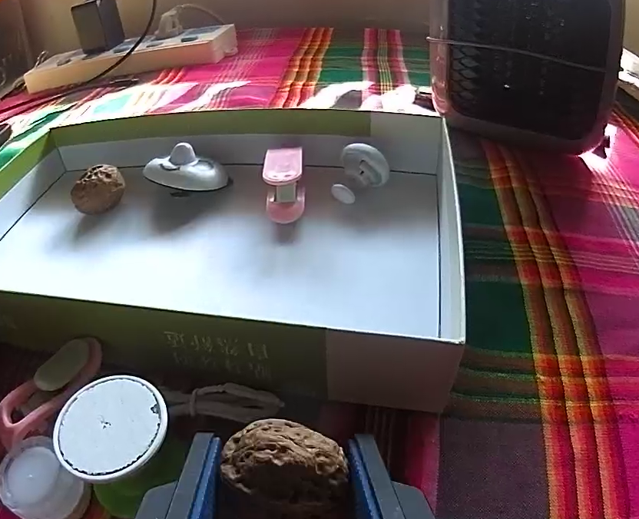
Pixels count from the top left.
Query: Tell me the distance from the camera to the pink clip near x=285, y=180. Use mm. Tell me briefly.
Result: Its depth is about 202 millimeters.
Query: For the shallow green box near x=127, y=342 and the grey hook near x=187, y=167, whose distance to the camera is larger? Tell me briefly.
Result: The grey hook lies farther out.
Query: At what distance from the camera does the walnut near x=96, y=187 appear (mm)? Tell me briefly.
Result: I'd say 223 millimeters.
Query: Tell me which of the white cap near x=110, y=426 and the small heater near x=527, y=43 is more distant from the lens. Tell me briefly.
Result: The small heater is the farther one.
Query: At what distance from the camera does the plaid cloth near x=628, y=352 appear (mm)? Tell me briefly.
Result: Looks like 158 millimeters.
Query: Say which is more distant from the camera: the spot at pixel x=264, y=39 or the white hook near x=362, y=167. Tell me briefly.
Result: Looks like the spot at pixel x=264, y=39.
